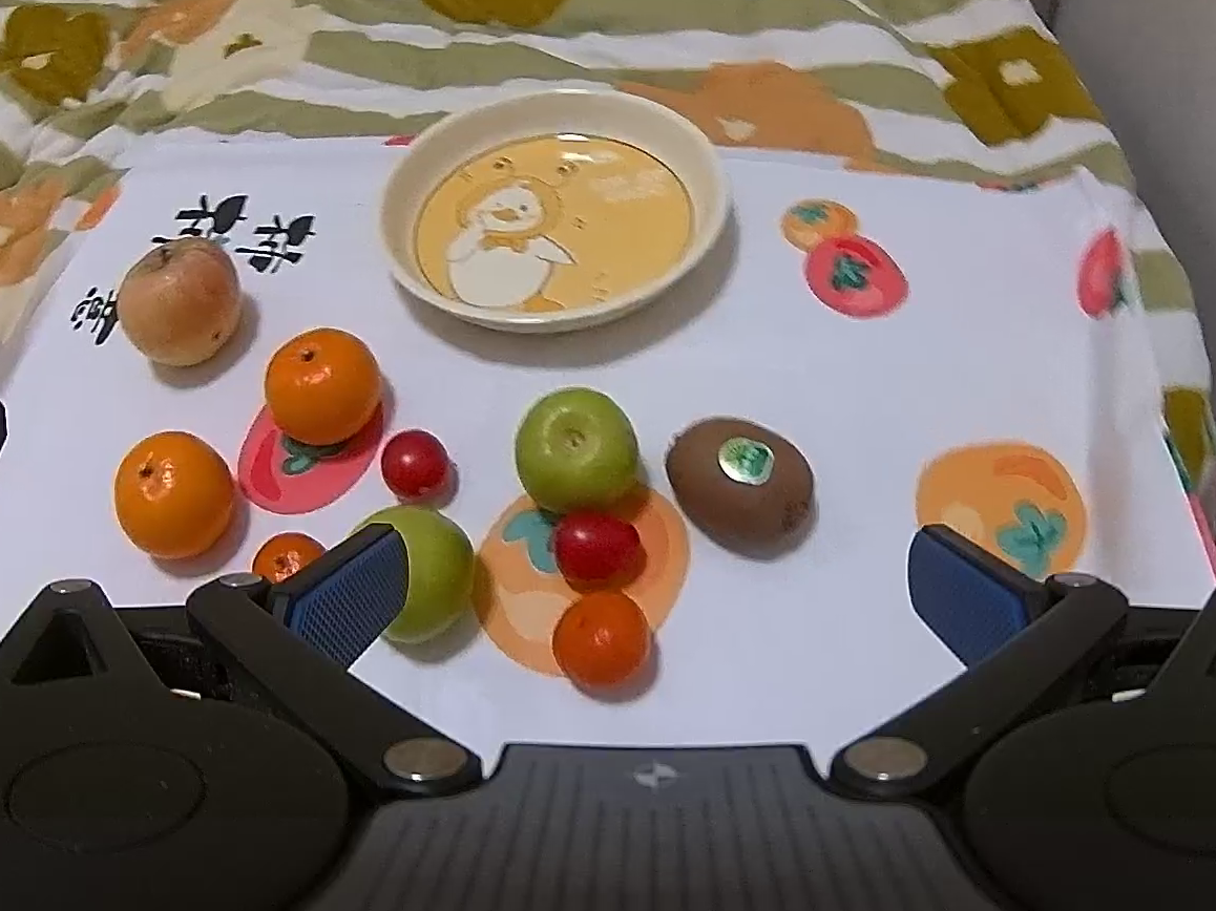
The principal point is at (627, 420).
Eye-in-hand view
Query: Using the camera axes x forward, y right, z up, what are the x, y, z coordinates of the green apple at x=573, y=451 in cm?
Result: (31.3, -3.1, -4.2)
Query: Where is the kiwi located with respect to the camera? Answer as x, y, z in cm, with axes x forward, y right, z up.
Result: (31.0, 3.7, -5.3)
